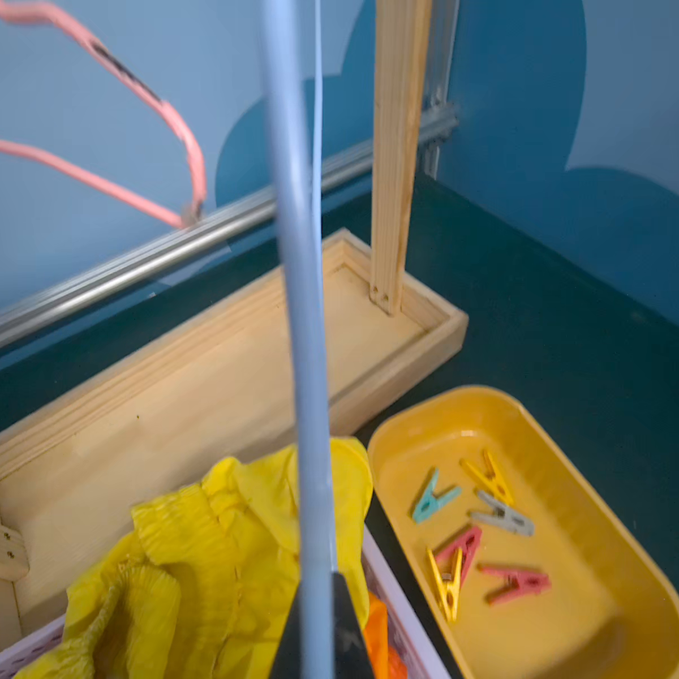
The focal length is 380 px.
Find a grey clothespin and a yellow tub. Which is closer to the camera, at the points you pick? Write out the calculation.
Grey clothespin: pixel (504, 517), depth: about 35.9 cm
Yellow tub: pixel (606, 626), depth: about 31.0 cm
Comparison: 31.0 < 35.9
Answer: yellow tub
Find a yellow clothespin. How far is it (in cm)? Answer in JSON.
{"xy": [489, 479], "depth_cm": 38.2}
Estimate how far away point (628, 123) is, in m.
0.453
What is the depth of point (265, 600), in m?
0.238
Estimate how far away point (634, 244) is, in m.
0.504
